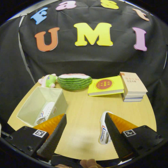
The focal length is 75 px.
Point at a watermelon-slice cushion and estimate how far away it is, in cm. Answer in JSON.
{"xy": [74, 81], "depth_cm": 54.9}
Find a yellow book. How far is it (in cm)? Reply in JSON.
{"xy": [106, 85], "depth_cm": 54.4}
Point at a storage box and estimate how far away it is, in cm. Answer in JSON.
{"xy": [32, 102], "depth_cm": 37.4}
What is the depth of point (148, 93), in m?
0.81
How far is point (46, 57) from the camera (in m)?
0.73
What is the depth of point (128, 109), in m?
0.43
